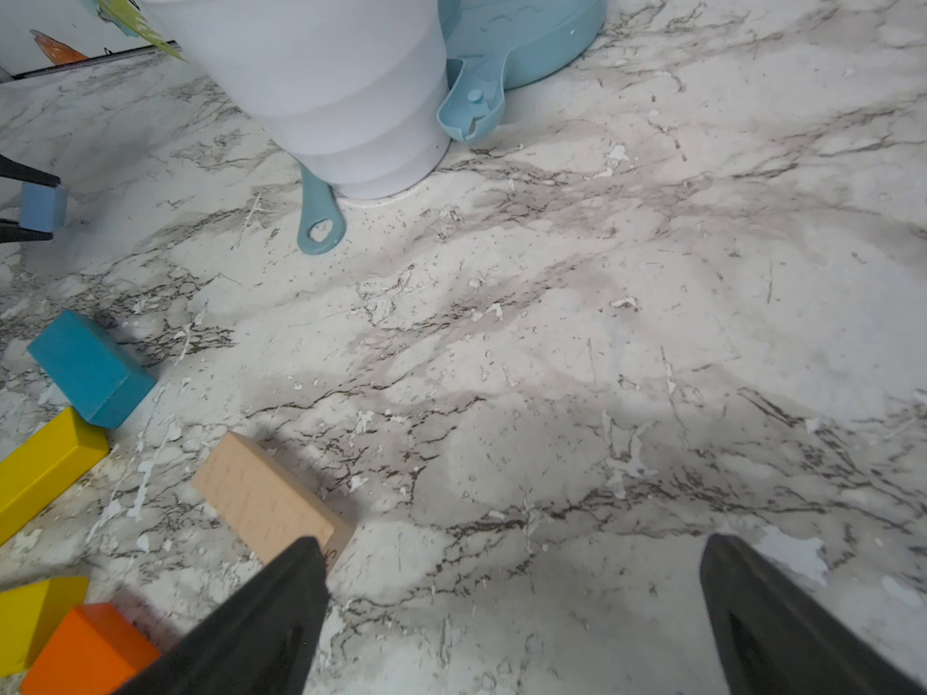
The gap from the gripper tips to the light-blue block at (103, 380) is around 9.7 in.
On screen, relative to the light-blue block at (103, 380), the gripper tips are lower.
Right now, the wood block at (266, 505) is 4.7 in from the gripper tips.
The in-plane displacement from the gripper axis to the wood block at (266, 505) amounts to 3.9 in to the left and 1.7 in down.
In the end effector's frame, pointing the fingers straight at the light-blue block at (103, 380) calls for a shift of 8.5 in to the left and 1.1 in down.
